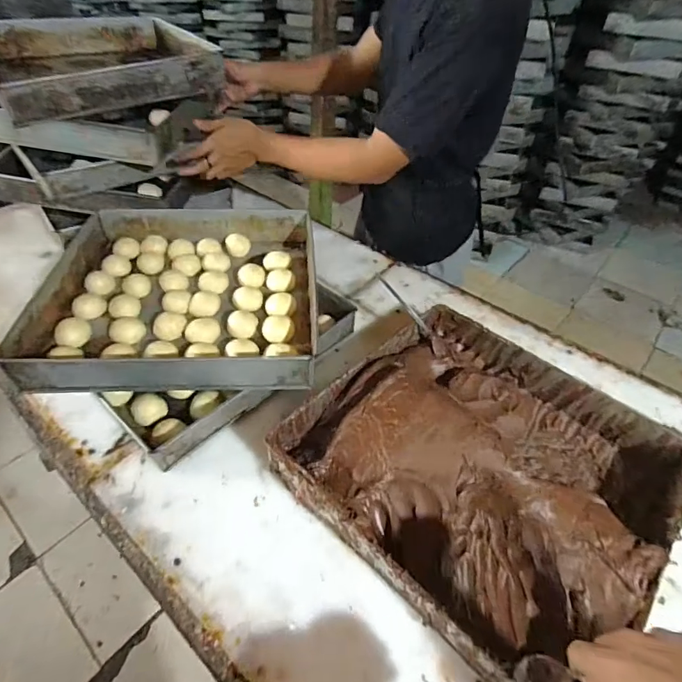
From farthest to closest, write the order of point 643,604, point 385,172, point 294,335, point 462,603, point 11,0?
point 11,0 → point 385,172 → point 294,335 → point 462,603 → point 643,604

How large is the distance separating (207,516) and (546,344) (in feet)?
2.100

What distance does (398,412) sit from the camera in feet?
1.909

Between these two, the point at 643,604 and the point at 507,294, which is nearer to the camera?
the point at 643,604

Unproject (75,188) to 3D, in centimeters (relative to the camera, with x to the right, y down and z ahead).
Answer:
(-50.2, -28.9, 81.1)

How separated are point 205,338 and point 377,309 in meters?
0.346

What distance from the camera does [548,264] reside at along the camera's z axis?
2.609 meters

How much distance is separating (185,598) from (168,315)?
0.385 m

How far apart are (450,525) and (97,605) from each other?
1.190 m

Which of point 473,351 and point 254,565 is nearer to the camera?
point 254,565

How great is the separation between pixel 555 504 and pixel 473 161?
0.650 metres

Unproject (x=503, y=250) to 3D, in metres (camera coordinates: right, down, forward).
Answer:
(0.952, -0.539, 2.631)

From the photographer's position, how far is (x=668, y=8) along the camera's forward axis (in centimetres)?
180.8

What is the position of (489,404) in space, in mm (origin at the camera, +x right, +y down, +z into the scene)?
(230, 98, 703)

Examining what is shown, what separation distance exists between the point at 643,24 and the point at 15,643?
3158mm

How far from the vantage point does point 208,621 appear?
1.563ft

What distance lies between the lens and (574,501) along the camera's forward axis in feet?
1.685

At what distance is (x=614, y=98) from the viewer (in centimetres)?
207.5

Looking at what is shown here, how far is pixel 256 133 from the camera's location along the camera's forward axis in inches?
33.89

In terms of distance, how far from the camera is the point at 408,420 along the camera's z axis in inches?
22.25

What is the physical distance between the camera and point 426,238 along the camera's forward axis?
3.120ft

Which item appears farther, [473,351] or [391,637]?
[473,351]

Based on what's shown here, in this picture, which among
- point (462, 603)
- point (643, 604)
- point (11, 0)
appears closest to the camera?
point (643, 604)
